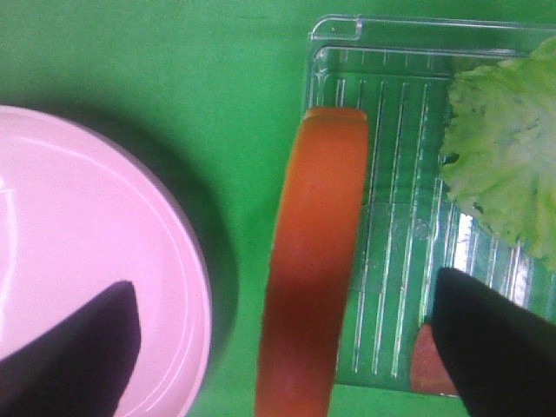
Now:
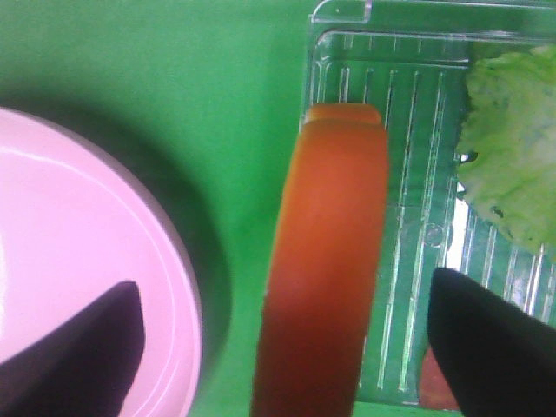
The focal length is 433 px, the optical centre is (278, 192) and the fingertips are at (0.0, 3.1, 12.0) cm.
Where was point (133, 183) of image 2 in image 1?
[152, 178]
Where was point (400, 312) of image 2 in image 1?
[391, 300]
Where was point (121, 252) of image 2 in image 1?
[138, 243]
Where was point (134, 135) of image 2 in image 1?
[153, 138]
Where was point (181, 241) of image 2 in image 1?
[194, 232]
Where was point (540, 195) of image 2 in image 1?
[515, 193]
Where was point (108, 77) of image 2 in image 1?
[130, 86]
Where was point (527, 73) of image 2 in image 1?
[499, 84]
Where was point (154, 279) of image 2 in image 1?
[168, 267]
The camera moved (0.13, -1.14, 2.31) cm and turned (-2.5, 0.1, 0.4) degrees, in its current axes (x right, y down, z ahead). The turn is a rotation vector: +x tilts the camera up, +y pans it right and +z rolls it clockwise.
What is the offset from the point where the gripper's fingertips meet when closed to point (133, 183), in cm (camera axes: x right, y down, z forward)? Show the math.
Match in image 1: (152, 178)
Lens distortion: small
Without the rotation = (152, 178) rotated by (2.5, -0.1, -0.4) degrees = (151, 160)
Shift in y = 160 - 183 = -23 px
Pixels from centre = 160 - 192 = -32 px
Depth = (focal length · move down - pixels from centre · move ahead) / shift = (433 · (-1.14) - (-32) · 2.31) / (-23) = (-493.62 - (-73.92)) / (-23) = -419.7 / (-23) = 18.2 cm
Right of the camera = (x - centre x) · depth / focal length = (133 - 278) · 18.2 / 433 = -6.1 cm
Down from the camera = (y - centre y) · depth / focal length = (183 - 192) · 18.2 / 433 = -0.4 cm
From the fingertips = (right, down, depth) - fingertips = (-6.1, -0.4, 18.2) - (0.0, 3.1, 12.0) = (-6.1, -3.5, 6.2) cm
Between the fingers? no
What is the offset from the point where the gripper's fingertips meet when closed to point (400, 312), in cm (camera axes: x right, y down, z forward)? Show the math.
Match in image 1: (391, 300)
Lens distortion: small
Without the rotation = (391, 300) rotated by (2.5, -0.1, -0.4) degrees = (390, 279)
Shift in y = 279 - 312 = -33 px
Pixels from centre = 279 - 192 = 87 px
Depth = (focal length · move down - pixels from centre · move ahead) / shift = (433 · (-1.14) - 87 · 2.31) / (-33) = (-493.62 - 200.97) / (-33) = -694.59 / (-33) = 21.0 cm
Right of the camera = (x - centre x) · depth / focal length = (400 - 278) · 21.0 / 433 = 5.9 cm
Down from the camera = (y - centre y) · depth / focal length = (312 - 192) · 21.0 / 433 = 5.8 cm
From the fingertips = (right, down, depth) - fingertips = (5.9, 5.8, 21.0) - (0.0, 3.1, 12.0) = (5.9, 2.7, 9.0) cm
Between the fingers? no
